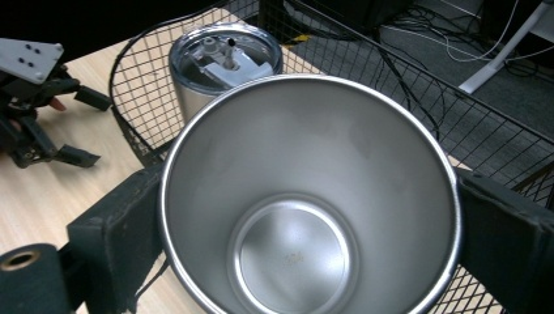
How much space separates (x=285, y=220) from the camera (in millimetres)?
123

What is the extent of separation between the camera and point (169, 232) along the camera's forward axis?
0.242 feet

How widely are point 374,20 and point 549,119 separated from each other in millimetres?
1058

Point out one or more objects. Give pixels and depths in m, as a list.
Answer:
- lidless steel cup [307,216]: 0.124 m

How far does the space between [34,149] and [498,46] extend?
2.224m

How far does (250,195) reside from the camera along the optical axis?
0.389 feet

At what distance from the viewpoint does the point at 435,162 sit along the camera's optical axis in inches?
3.40

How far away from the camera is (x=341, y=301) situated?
103 mm

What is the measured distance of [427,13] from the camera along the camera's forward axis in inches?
78.23

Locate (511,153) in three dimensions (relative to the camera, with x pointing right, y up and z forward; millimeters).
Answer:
(1088, 14, 1304)

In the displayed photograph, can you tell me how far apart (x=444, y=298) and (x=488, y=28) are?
2.058 metres

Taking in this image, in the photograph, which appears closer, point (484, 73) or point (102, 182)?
point (102, 182)

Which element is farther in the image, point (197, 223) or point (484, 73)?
point (484, 73)

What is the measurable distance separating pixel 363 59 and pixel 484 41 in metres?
0.838

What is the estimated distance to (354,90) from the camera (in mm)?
96

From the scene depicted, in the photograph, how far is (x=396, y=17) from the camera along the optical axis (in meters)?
1.916

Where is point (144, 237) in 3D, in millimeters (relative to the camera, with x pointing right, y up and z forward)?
(-34, -20, 72)

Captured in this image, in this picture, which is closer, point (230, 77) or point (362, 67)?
point (230, 77)
